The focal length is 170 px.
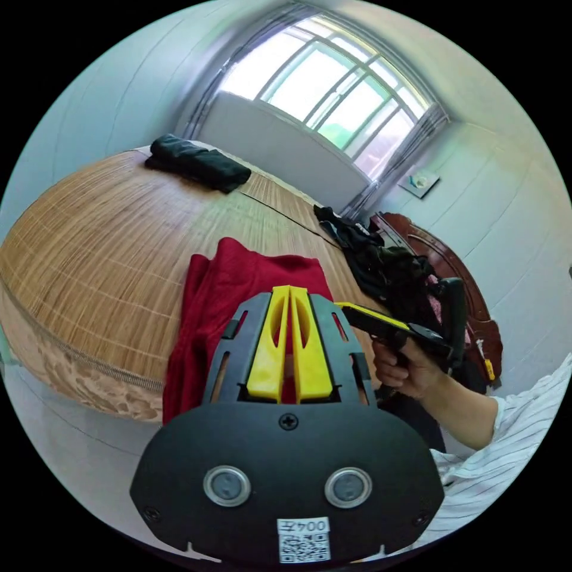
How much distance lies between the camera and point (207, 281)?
1.072 feet

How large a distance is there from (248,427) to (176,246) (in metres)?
0.478

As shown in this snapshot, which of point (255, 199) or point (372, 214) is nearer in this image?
point (255, 199)

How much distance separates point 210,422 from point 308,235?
3.273 ft

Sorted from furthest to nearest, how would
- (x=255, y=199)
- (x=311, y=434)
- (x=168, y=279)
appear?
(x=255, y=199) > (x=168, y=279) > (x=311, y=434)

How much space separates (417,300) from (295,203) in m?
1.185

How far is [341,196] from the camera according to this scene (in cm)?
269.4

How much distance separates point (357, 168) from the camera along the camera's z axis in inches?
91.68

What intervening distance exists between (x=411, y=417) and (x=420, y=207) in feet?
9.158

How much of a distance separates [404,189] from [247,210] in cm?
300.4

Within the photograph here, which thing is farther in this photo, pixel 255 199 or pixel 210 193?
pixel 255 199

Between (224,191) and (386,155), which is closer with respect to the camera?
(224,191)

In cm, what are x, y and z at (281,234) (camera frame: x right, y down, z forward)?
(-3.8, -26.0, 76.5)

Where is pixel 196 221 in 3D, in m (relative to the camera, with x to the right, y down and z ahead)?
(-0.314, -0.232, 0.493)

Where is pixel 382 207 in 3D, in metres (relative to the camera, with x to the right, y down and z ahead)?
(1.716, -1.512, 2.595)

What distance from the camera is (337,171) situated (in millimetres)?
2337

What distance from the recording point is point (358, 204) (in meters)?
2.732

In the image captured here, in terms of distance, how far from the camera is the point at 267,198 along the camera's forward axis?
98.3cm

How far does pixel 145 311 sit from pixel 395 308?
1.204 metres

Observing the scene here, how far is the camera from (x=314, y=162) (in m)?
2.192

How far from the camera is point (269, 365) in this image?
0.070 meters

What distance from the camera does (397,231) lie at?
213.9 centimetres

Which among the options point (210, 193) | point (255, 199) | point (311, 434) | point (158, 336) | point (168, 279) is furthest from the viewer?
point (255, 199)
